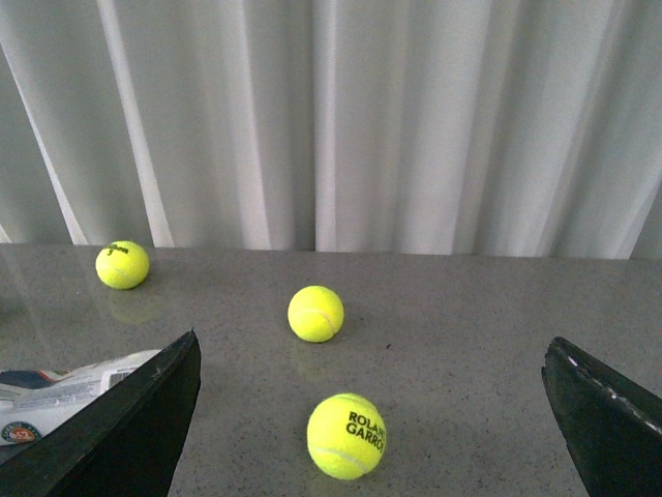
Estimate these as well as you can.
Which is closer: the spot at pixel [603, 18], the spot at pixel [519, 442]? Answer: the spot at pixel [519, 442]
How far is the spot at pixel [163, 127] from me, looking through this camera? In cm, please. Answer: 60.5 centimeters
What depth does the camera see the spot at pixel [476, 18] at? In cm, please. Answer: 50.7 centimeters
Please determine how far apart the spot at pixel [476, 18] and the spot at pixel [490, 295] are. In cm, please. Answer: 37.0 centimeters
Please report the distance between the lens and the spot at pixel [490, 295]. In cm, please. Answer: 60.1 centimeters
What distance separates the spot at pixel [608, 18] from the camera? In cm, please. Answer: 50.6 centimeters
